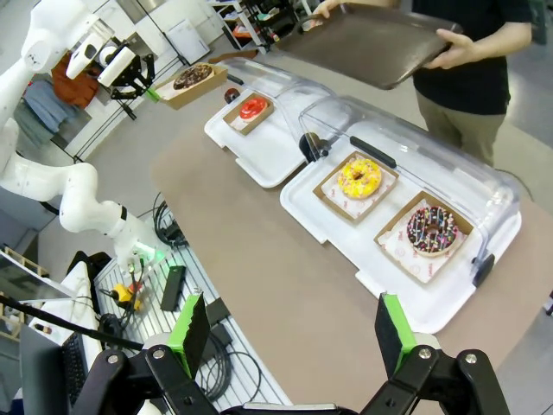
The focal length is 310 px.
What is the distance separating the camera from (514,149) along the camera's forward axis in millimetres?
1388

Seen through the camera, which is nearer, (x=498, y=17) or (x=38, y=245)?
(x=498, y=17)

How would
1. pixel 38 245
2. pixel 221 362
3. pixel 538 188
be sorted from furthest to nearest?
pixel 38 245 > pixel 538 188 > pixel 221 362

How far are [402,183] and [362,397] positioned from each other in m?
0.42

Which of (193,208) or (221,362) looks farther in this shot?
(193,208)

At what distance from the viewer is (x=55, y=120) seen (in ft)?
9.75

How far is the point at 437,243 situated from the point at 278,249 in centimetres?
33.2

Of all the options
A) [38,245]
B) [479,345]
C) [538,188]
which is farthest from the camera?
[38,245]

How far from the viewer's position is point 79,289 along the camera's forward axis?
1.07 metres

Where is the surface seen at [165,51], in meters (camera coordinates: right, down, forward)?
(-1.433, -2.095, 3.475)

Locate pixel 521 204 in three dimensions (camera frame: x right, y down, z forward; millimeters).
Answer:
(478, -20, 481)

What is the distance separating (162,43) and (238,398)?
3998 mm

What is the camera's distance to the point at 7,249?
2.73 metres

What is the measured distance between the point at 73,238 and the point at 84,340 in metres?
2.54

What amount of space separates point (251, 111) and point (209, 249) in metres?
0.45

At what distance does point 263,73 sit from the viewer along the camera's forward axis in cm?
76.5

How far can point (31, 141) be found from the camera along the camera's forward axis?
2.95 meters

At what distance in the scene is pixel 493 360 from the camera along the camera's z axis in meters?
0.38

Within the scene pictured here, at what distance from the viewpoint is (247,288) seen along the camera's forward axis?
0.66m

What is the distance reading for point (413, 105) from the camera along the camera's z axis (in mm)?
1855

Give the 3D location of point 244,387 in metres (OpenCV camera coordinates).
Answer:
(-0.081, 0.425, 0.688)

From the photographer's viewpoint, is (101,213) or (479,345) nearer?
(479,345)

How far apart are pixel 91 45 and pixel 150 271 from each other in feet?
2.56
